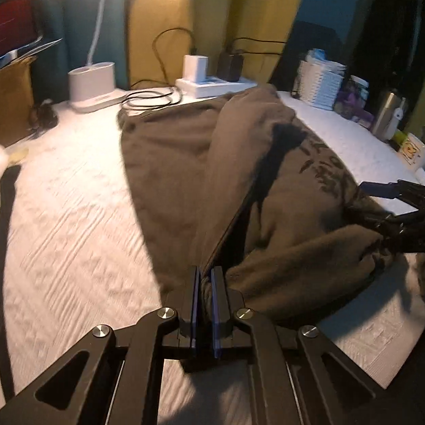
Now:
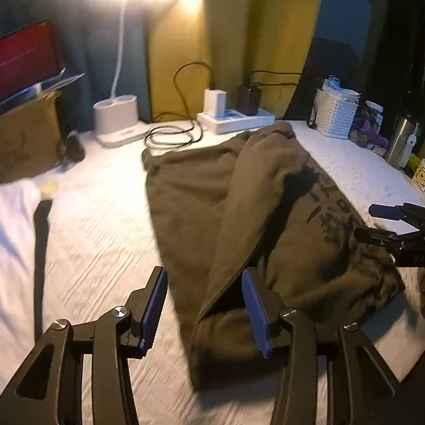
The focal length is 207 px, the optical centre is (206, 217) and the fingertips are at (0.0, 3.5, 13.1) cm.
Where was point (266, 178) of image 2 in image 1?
[252, 128]
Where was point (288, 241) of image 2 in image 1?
[282, 188]
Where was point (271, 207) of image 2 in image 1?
[261, 152]
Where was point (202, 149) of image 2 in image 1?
[182, 106]
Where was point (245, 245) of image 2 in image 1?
[235, 189]
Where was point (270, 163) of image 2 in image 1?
[255, 114]
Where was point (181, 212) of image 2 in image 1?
[159, 165]
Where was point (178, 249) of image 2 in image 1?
[155, 201]
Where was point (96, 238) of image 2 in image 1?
[64, 197]
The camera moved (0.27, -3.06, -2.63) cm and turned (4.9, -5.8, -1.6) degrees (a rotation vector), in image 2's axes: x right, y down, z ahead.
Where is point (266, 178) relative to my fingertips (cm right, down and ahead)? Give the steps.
Match in image 1: (252, 128)
Lens distortion: too large to triangulate
Depth ≈ 21.2 cm
Right of the camera ≈ 6.5 cm
Down from the camera ≈ -4.1 cm
From the fingertips = (right, down, depth) - fingertips = (6.5, -4.1, 21.2) - (0.0, 3.5, 13.1) = (6.5, -7.6, 8.1) cm
If I closed now, would that point be between the fingertips? no
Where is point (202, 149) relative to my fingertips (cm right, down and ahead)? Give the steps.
Match in image 1: (182, 106)
Lens distortion: too large to triangulate
Depth ≈ 30.0 cm
Right of the camera ≈ -0.5 cm
Down from the camera ≈ -10.2 cm
From the fingertips = (right, down, depth) - fingertips = (-0.5, -10.2, 30.0) - (0.0, 3.5, 13.1) = (-0.5, -13.7, 16.9) cm
If I closed now, would that point be between the fingertips? no
